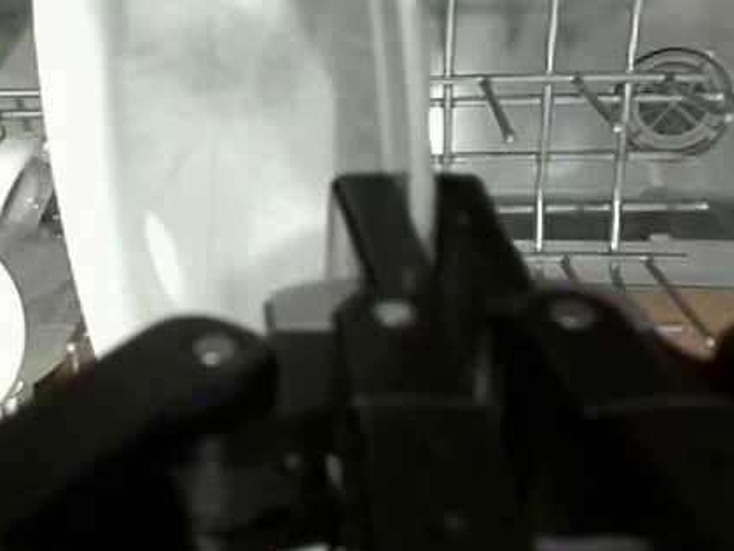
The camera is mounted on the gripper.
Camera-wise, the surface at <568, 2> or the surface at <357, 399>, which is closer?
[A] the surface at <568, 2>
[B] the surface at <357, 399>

B

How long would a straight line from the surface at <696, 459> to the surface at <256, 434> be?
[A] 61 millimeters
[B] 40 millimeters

B

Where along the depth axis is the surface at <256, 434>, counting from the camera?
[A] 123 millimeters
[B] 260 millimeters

A

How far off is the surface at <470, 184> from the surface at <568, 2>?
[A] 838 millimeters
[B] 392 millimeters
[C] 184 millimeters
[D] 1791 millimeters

B

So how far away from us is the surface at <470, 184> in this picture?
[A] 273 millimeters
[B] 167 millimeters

B

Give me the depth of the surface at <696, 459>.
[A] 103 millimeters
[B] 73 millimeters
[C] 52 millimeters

A

